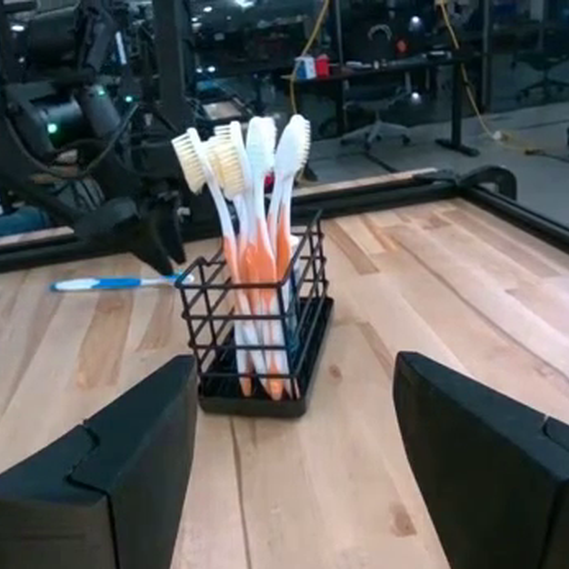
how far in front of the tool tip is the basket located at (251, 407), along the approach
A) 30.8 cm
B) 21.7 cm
B
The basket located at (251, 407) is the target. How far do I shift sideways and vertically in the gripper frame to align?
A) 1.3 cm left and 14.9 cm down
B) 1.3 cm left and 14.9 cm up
A
